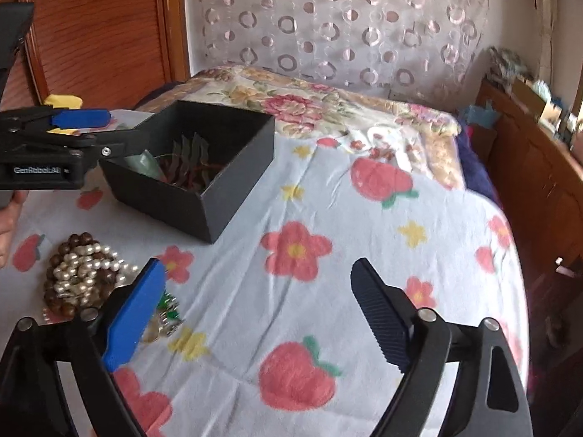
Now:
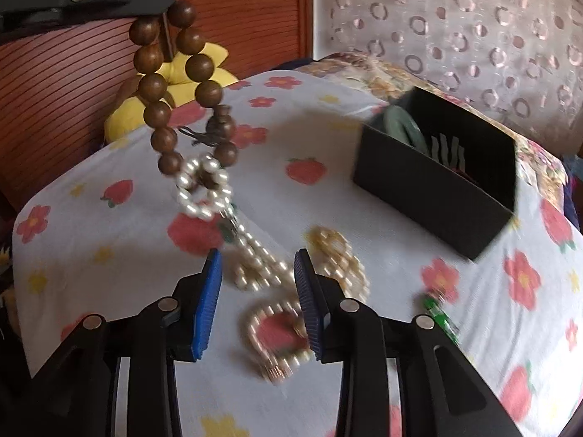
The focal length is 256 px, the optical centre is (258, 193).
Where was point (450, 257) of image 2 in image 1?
[187, 243]
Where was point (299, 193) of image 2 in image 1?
[81, 217]
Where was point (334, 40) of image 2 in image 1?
[208, 57]
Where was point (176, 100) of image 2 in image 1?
hidden
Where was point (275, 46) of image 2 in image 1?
[139, 77]
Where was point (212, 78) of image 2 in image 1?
hidden
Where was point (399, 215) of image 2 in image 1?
[147, 218]
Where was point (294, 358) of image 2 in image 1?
hidden
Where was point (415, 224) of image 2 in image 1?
[158, 223]
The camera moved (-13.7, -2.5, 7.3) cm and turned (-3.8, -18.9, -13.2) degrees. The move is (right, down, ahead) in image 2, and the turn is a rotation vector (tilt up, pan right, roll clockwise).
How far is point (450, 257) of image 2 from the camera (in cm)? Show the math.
Same point in image 1: (187, 243)
Lens distortion: too large to triangulate
Depth ≈ 14.4 cm
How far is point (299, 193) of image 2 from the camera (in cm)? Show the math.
Same point in image 1: (81, 217)
Lens distortion: too large to triangulate
Depth ≈ 20.1 cm
